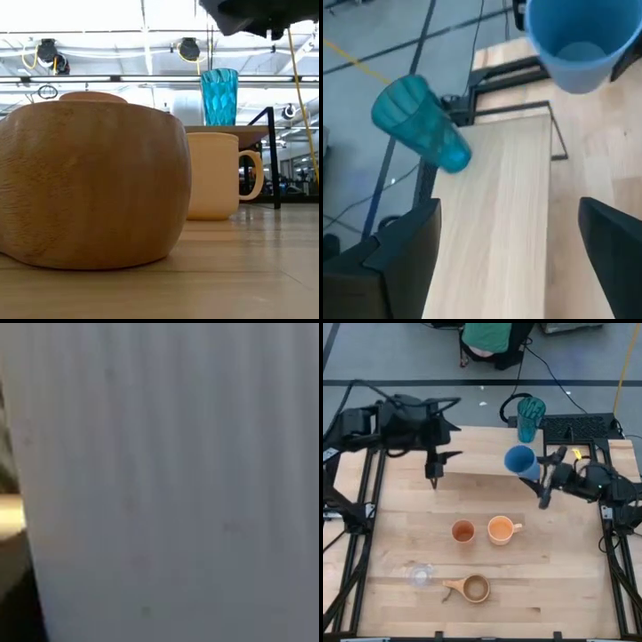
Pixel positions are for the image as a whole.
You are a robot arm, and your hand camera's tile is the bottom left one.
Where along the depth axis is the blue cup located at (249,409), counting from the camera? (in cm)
Its depth is about 6.0 cm.
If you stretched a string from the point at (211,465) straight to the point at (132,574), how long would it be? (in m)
About 0.015 m.
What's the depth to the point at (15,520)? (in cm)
77.8 cm.
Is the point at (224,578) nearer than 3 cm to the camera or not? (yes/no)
no
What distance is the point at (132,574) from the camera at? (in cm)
It's 6.9 cm away.
